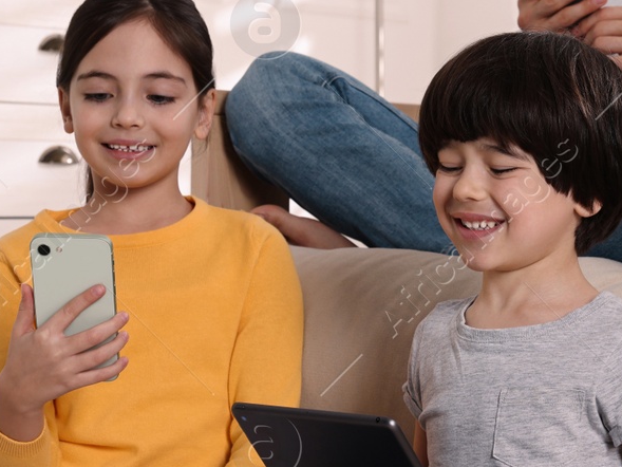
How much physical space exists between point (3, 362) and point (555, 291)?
1.53 feet

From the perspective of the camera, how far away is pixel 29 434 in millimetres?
1186

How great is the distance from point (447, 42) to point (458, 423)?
284cm

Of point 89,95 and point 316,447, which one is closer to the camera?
point 316,447

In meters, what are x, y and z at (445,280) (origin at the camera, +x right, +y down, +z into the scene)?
(0.12, 0.04, 1.31)

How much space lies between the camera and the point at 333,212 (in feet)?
5.20

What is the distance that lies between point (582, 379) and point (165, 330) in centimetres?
38

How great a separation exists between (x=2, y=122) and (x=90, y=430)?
1.37 m

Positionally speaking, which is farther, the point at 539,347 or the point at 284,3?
the point at 284,3

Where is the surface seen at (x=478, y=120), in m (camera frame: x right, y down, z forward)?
(0.12, -0.08, 1.07)

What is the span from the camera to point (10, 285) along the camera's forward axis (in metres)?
1.30

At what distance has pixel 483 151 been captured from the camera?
3.55 ft

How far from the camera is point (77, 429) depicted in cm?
125

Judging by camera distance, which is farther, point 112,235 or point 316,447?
point 112,235

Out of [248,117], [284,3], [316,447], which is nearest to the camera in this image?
[316,447]

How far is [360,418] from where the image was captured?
37.2 inches

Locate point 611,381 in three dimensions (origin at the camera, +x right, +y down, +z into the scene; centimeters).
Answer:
(21, 10, 103)

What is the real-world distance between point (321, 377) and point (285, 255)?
0.37 ft

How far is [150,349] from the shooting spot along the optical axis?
1.27 metres

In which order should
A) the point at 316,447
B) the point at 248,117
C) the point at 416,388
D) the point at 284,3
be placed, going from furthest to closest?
1. the point at 284,3
2. the point at 248,117
3. the point at 416,388
4. the point at 316,447

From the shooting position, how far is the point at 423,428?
114 cm

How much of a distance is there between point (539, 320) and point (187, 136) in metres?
0.39

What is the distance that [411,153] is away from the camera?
5.04ft
